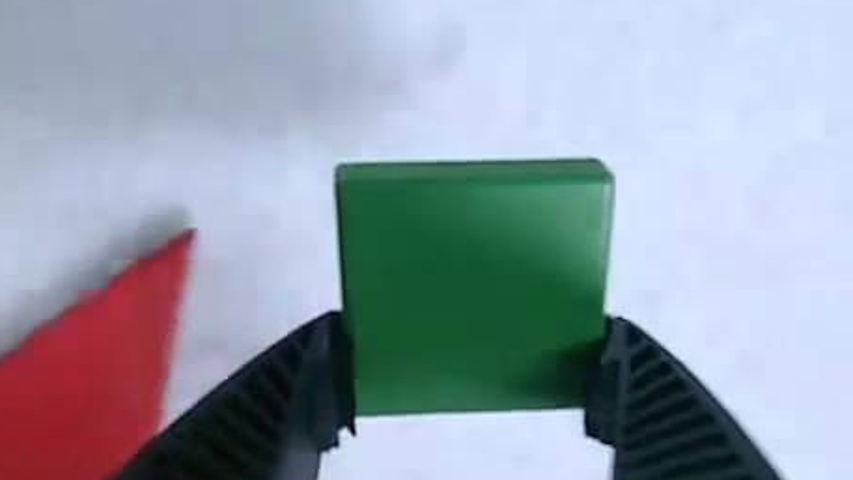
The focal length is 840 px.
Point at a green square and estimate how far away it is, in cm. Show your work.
Pixel: (473, 282)
Endpoints: (343, 289), (603, 285)
Size in the image = sqrt((603 - 343)**2 + (289 - 285)**2) = 260 px
Physical size ~ 3.7 cm
Distance = focal length * physical size / size in the image = 840 * 3.7 / 260 = 12.0 cm
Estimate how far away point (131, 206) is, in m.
0.169
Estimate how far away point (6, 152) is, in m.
0.163
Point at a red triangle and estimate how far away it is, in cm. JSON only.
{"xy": [36, 380], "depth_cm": 16.1}
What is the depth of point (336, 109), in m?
0.171
